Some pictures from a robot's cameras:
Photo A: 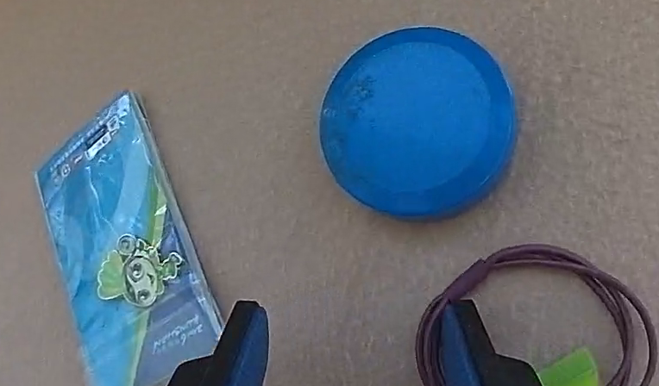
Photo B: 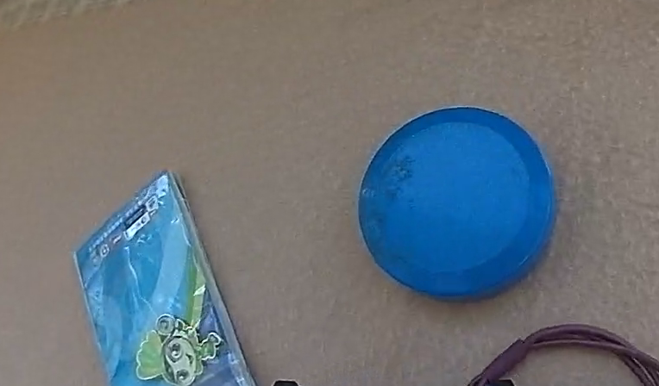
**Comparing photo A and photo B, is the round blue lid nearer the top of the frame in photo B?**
no

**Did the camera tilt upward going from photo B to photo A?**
no

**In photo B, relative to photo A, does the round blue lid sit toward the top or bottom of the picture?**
bottom

